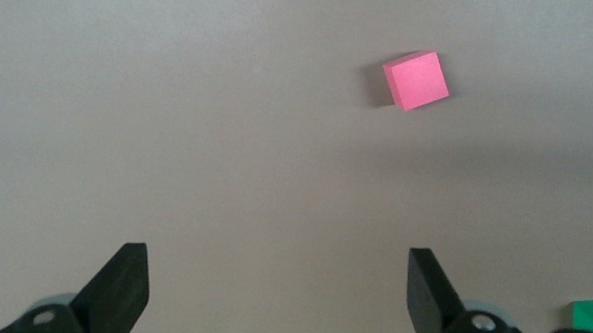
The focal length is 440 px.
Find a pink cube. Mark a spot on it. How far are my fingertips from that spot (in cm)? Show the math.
Where the fingertips would meet: at (278, 272), depth ≈ 16.4 cm
Pink cube: at (415, 78), depth ≈ 55.2 cm
Forward = object depth - fingertip depth = 55.2 - 16.4 = 38.8 cm
Right of the fingertips ≈ 14.6 cm
Down from the fingertips ≈ -9.6 cm
Total distance = √(forward² + right² + down²) = √(38.8² + 14.6² + (-9.6)²) = 42.6 cm
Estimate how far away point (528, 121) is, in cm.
61.9
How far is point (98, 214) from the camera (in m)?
0.642
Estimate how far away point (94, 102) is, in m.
0.617
